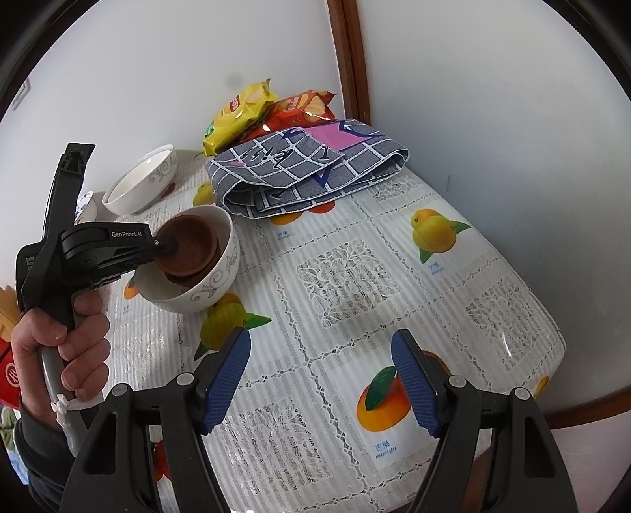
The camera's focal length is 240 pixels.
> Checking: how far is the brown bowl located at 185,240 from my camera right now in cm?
approximately 23.0 cm
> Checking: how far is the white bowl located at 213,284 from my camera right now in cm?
approximately 19.7 cm
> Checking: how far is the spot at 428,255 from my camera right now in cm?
approximately 23.6 cm
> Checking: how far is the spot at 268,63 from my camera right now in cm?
approximately 40.5 cm
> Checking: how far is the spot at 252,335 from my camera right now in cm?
approximately 21.3 cm
